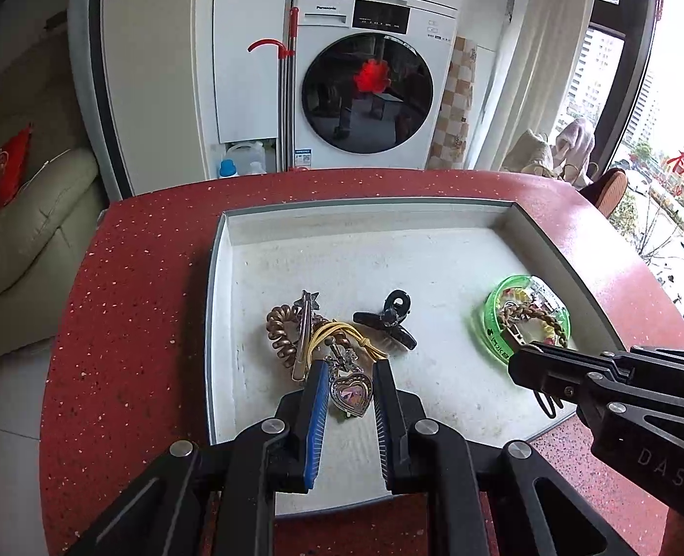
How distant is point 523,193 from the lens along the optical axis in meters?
0.38

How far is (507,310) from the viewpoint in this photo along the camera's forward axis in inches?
7.76

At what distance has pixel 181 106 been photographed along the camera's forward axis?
2.026 feet

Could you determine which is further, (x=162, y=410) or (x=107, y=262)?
(x=107, y=262)

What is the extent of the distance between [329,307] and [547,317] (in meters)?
0.17

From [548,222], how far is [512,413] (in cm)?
29.2

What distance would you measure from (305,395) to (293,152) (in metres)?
1.09

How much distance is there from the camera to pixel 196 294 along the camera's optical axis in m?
0.21

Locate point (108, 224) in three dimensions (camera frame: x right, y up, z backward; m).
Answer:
(-0.269, 0.065, -0.268)

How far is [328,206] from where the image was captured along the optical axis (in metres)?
0.24

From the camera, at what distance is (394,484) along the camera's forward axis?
64 millimetres

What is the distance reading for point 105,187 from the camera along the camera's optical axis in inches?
28.31

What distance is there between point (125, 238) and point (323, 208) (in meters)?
0.21

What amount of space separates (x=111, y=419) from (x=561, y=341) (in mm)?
316

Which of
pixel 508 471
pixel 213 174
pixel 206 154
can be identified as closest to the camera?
pixel 508 471

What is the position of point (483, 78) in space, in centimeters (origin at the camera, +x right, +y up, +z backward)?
(66.3, 96.4, -109.5)

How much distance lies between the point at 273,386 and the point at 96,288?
196 millimetres

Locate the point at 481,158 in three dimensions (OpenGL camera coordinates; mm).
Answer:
(589, 518, -1123)

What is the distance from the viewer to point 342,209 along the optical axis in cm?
24.9

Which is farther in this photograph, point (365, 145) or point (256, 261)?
point (365, 145)

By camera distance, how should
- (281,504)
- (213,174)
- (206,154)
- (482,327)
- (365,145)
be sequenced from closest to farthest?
(281,504)
(482,327)
(206,154)
(213,174)
(365,145)

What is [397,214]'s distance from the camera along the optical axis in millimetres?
264

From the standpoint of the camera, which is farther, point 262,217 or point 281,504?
point 262,217
